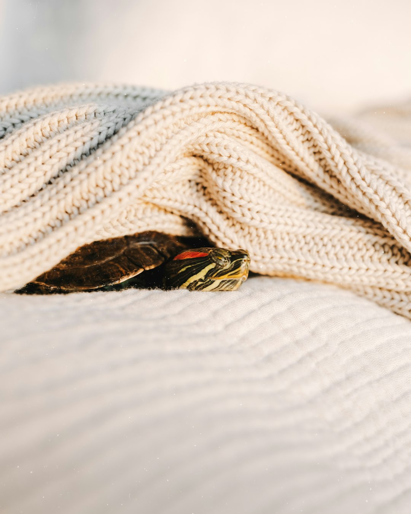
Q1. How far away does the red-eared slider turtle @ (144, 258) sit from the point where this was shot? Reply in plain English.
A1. Roughly 21.6 cm.

